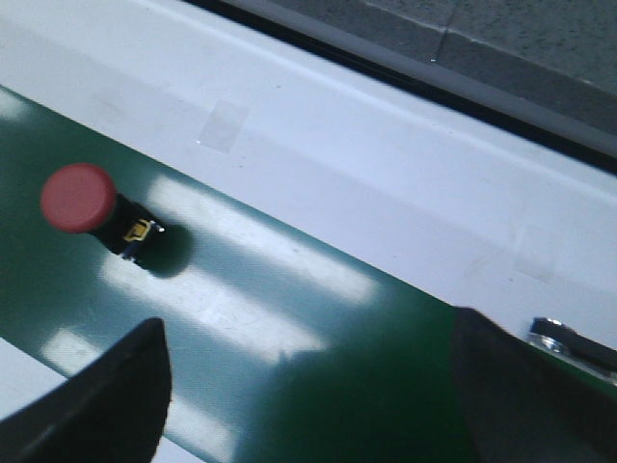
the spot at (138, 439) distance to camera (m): 0.094
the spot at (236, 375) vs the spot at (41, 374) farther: spot at (41, 374)
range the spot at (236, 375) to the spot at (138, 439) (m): 0.202
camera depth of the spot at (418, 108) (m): 0.414
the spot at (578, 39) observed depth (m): 0.317
